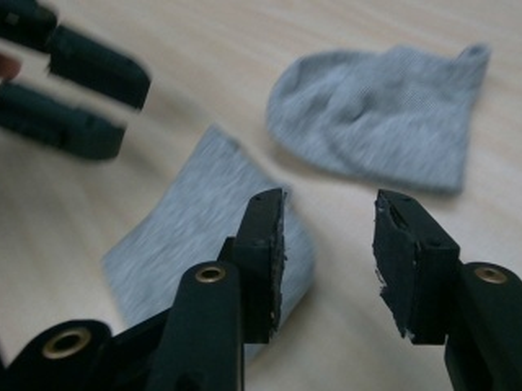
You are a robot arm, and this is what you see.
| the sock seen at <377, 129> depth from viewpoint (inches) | 6.5 |
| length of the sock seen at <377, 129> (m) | 0.092 |
